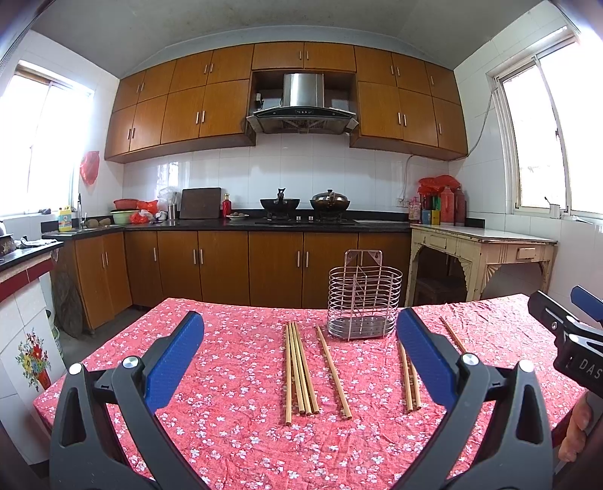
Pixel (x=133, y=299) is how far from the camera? 159 cm
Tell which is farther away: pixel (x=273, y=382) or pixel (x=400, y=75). pixel (x=400, y=75)
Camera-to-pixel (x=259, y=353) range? 36 cm
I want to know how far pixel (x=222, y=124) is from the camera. 158 cm
